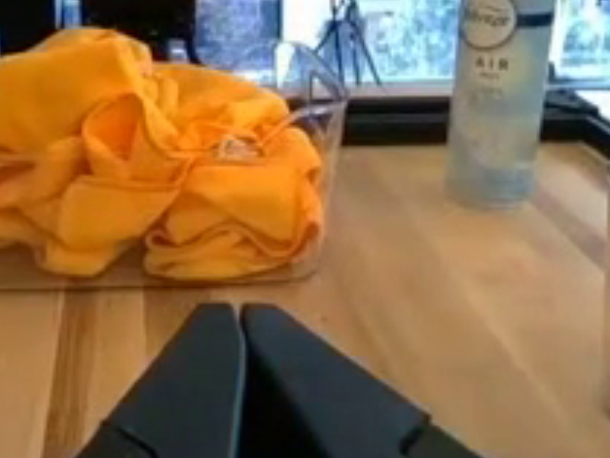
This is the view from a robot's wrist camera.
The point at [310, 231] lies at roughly 0.550 m from the camera.
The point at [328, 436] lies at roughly 0.075 m from the camera.
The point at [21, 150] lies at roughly 0.511 m from the camera.
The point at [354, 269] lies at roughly 0.575 m from the camera.
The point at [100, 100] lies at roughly 0.494 m from the camera.
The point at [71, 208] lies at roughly 0.502 m from the camera.
